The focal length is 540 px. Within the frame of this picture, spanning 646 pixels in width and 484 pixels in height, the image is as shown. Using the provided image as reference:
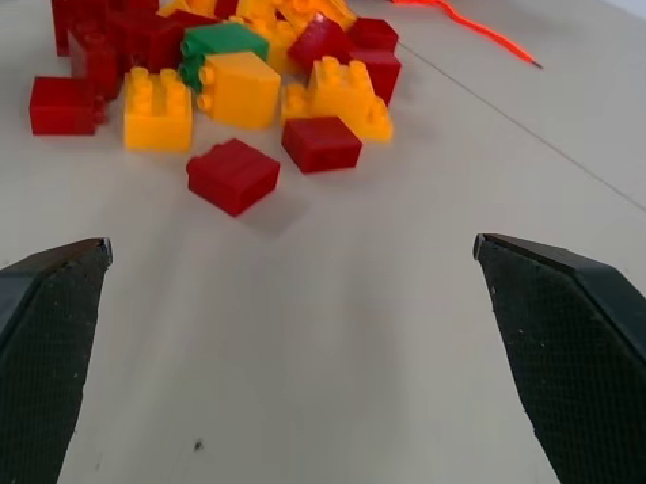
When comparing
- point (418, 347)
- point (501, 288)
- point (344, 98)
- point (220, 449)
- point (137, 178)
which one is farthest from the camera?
point (344, 98)

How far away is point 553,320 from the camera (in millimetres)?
81

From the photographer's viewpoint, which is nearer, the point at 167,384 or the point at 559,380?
the point at 559,380

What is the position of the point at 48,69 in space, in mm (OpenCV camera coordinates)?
(-155, -97, 284)

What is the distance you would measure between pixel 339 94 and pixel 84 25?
0.458 feet

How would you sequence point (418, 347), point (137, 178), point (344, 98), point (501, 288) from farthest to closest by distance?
point (344, 98), point (137, 178), point (418, 347), point (501, 288)

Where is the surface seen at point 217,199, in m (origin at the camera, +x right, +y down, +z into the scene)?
(-0.046, -0.019, 0.231)

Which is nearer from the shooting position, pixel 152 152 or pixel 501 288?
pixel 501 288

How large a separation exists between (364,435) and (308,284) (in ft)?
0.21

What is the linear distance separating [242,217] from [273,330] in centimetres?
6.2

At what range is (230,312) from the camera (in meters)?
0.19

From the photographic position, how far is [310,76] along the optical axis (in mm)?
311

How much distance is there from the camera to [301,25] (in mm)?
336

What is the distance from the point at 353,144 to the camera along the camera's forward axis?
266 millimetres

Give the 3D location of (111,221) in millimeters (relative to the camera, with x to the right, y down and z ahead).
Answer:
(-87, -8, 213)

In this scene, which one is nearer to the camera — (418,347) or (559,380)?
(559,380)

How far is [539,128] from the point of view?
0.35m

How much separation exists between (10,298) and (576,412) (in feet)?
0.25

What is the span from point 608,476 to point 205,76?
0.797ft

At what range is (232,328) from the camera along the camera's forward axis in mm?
186

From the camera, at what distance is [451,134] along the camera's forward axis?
1.055ft

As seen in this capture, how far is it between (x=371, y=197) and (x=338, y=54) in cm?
10.2

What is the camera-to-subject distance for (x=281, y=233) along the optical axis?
22.9cm
